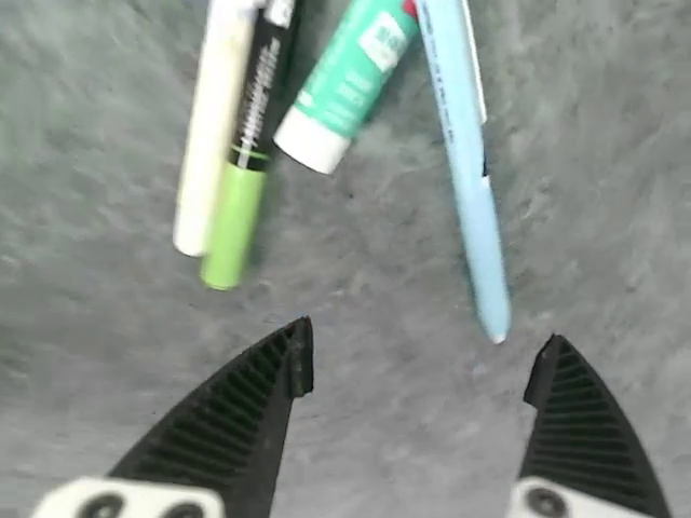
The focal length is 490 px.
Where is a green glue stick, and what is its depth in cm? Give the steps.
Pixel: (373, 37)
Edges: (320, 61), (377, 96)
Size in the image = √((377 − 320)² + (96 − 61)²) = 67 px
Physical size ≈ 1.9 cm
Distance from the camera = focal length × physical size ÷ size in the image = 490 × 1.9 ÷ 67 = 13.9 cm
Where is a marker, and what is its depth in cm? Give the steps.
Pixel: (243, 178)
Edges: (233, 139), (271, 148)
Size in the image = √((271 − 233)² + (148 − 139)²) = 39 px
Physical size ≈ 1.2 cm
Distance from the camera = focal length × physical size ÷ size in the image = 490 × 1.2 ÷ 39 = 15.1 cm
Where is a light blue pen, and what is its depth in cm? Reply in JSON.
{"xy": [445, 18], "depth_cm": 12.9}
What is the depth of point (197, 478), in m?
0.080
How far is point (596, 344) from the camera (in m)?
0.202
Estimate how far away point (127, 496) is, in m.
0.071
